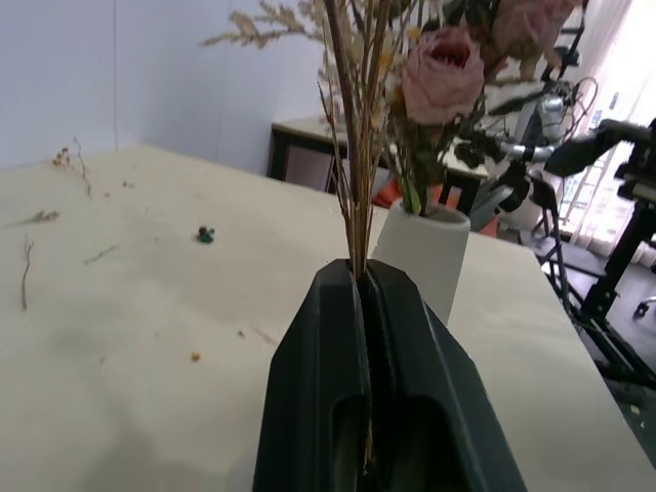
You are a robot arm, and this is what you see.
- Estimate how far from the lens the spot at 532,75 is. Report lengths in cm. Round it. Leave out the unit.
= 19
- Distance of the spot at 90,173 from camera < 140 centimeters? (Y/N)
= Y.
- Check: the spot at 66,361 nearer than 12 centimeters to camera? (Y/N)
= N.
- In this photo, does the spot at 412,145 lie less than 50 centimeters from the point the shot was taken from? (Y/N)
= Y.
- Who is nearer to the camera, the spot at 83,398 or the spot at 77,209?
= spot at 83,398
